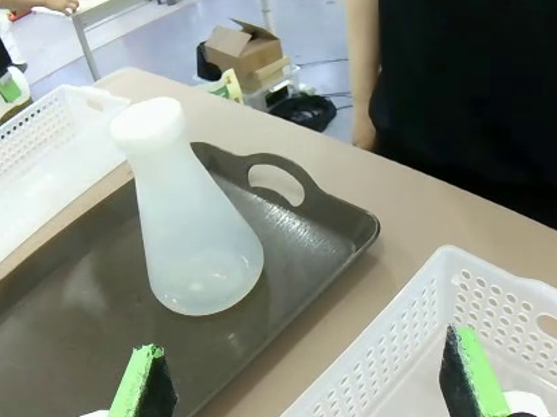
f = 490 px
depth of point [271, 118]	64.3 cm
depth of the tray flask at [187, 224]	35.5 cm
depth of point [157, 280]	39.2 cm
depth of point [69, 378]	37.8 cm
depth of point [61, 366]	39.0 cm
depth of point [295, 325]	38.4 cm
